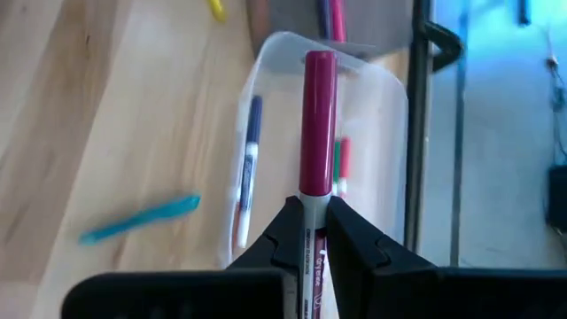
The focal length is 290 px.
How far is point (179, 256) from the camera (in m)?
0.234
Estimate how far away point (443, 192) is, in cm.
187.8
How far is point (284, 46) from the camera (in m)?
0.224
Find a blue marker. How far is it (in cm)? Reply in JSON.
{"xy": [254, 118], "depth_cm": 26.8}
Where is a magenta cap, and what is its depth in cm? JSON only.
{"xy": [320, 85], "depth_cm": 9.1}
